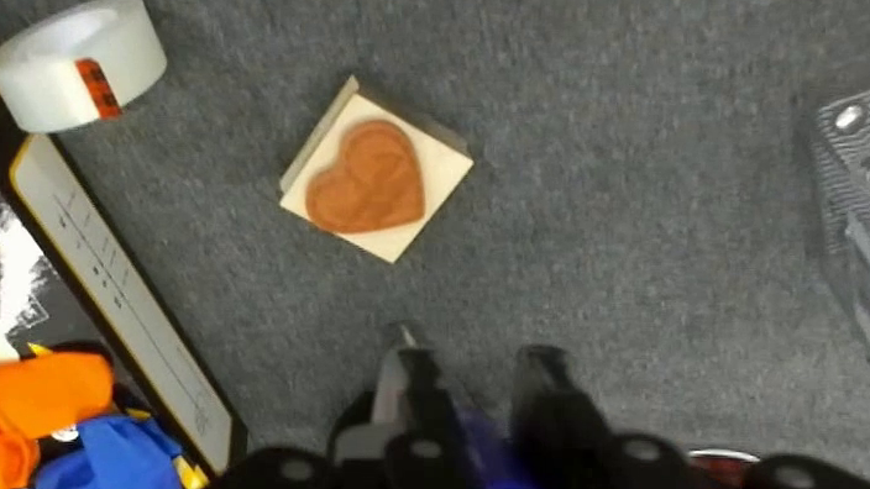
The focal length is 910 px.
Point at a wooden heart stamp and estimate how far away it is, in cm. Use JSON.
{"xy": [366, 190], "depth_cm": 33.1}
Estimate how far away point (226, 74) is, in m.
0.33
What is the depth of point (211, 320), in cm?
39.9
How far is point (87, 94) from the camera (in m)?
0.28
